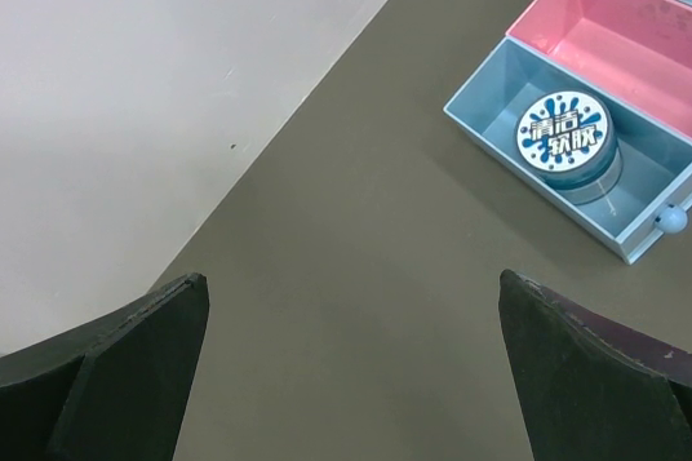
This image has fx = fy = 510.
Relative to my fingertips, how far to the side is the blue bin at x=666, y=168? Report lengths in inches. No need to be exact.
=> right by 9 in
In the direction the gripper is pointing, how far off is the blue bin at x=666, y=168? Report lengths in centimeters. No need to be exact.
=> 18 cm
